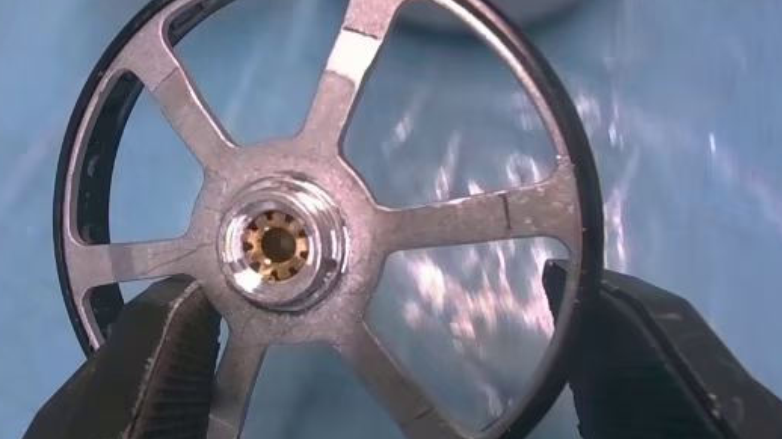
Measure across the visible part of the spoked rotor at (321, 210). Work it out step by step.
Physical size: about 8.4 cm
Edges: (140, 14), (525, 432)
Size in pixels = sqrt((525 - 140)^2 + (432 - 14)^2) = 568 px
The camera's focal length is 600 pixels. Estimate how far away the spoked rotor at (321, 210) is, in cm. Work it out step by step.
Distance from the camera = focal length * physical size / size in pixels = 600 * 8.4 / 568 = 8.9 cm
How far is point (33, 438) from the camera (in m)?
0.06
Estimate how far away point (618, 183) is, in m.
0.15
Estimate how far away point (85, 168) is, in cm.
9.9
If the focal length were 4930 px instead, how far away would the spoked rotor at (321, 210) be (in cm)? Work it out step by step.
Distance from the camera = focal length * physical size / size in pixels = 4930 * 8.4 / 568 = 72.9 cm
